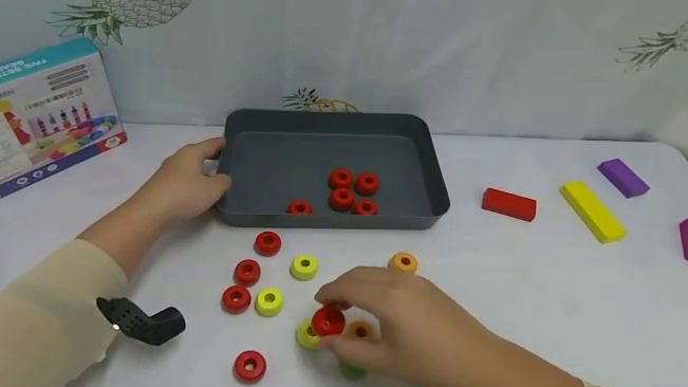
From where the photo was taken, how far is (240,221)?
55.9 centimetres

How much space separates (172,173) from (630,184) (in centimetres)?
57.3

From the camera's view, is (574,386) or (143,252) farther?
(143,252)

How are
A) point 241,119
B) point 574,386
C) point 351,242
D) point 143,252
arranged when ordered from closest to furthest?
point 574,386 < point 143,252 < point 351,242 < point 241,119

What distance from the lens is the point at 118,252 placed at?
1.314 ft

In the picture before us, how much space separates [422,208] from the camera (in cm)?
59.5

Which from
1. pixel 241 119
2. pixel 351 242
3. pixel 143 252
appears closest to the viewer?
pixel 143 252

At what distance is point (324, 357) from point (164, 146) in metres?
0.357

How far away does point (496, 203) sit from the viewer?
2.036ft

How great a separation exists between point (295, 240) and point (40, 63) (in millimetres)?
336

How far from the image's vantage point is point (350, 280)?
0.388 metres

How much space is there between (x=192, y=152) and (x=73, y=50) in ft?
0.580

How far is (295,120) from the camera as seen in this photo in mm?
663

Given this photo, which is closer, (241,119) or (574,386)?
(574,386)

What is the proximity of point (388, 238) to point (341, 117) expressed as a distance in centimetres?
21.1

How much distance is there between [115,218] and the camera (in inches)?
16.55

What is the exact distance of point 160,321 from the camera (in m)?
0.407

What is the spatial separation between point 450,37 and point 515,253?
284mm

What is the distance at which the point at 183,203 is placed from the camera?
1.454ft

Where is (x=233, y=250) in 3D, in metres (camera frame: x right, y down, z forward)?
(-0.124, 0.070, 0.539)

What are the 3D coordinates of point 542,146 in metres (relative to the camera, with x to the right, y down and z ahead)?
(0.284, -0.076, 0.709)

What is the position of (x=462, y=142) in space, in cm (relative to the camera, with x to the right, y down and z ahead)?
(17.3, -8.3, 71.4)
